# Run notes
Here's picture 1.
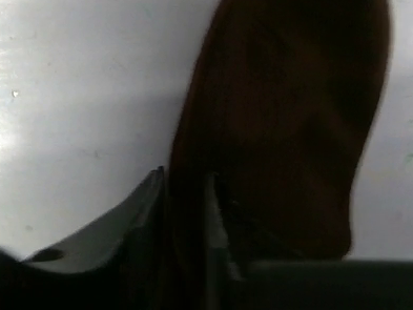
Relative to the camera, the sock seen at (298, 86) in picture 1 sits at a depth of 15.9 cm.
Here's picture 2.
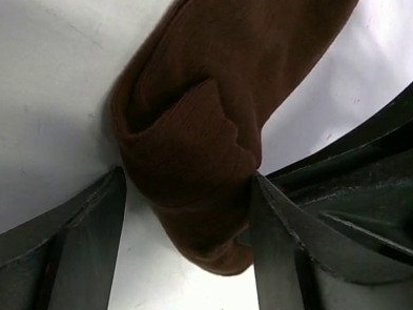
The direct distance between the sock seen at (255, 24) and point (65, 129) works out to 8.4 cm.
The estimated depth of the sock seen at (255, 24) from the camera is 16.2 cm.
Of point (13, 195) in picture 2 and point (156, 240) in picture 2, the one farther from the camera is point (156, 240) in picture 2.
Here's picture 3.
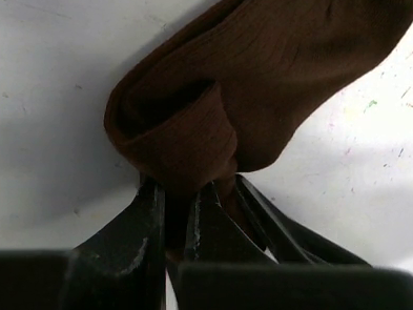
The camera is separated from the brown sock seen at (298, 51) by 15.8 cm.
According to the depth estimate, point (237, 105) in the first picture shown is 15.2 cm from the camera.
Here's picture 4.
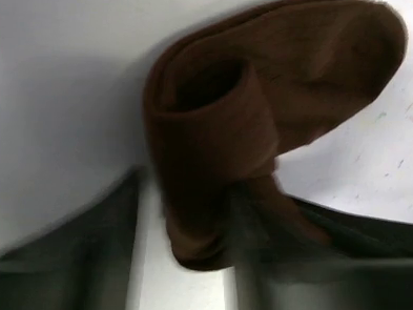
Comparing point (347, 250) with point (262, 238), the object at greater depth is point (347, 250).
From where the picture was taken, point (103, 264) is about 9.4 cm away.
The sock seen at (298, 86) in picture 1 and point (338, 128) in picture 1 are 2.7 cm apart.
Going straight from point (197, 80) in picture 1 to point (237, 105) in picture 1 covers 1.8 cm.
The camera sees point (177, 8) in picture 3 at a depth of 13.8 cm.
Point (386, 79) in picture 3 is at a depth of 23.0 cm.
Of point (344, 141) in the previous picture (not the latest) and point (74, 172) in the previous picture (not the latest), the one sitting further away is point (344, 141) in the previous picture (not the latest).
